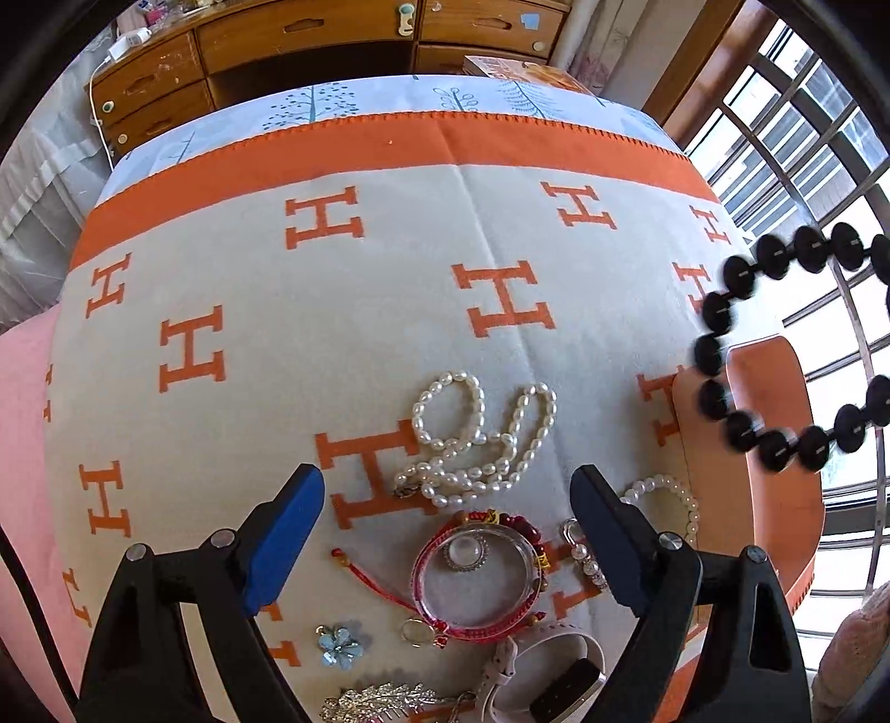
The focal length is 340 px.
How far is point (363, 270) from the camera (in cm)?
17.1
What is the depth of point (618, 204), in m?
0.216
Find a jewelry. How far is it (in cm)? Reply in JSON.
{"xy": [455, 488], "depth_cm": 14.6}
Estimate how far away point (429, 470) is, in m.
0.146
